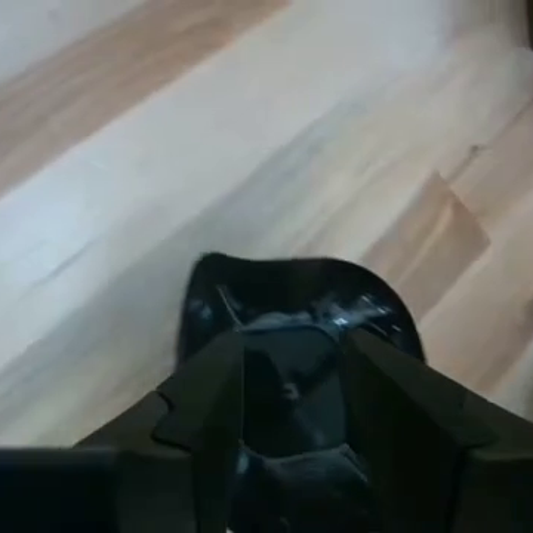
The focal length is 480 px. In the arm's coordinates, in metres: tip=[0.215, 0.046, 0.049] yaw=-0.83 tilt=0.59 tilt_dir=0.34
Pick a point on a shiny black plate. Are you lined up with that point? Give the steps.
Shiny black plate: pixel (286, 296)
Where the gripper would land: (260, 356)
Gap right in the picture ≈ 0.008 m
Gap up in the picture ≈ 0.018 m
Picture right, in the arm's axes = (cos(yaw), sin(yaw)) = (cos(-0.83), sin(-0.83)) = (0.675, -0.738)
Picture up, in the arm's axes = (-sin(yaw), cos(yaw)) = (0.738, 0.675)
Move = gap right × picture right + gap up × picture up = 0.008 × (0.675, -0.738) + 0.018 × (0.738, 0.675) = (0.019, 0.006) m
Goal = tip + move = (0.215, 0.046) + (0.019, 0.006) = (0.234, 0.052) m
Distance to move = √(0.019² + 0.006²) = 0.01992 m
Lined up (within 0.02 m)? 0.01992 < 0.02, so yes
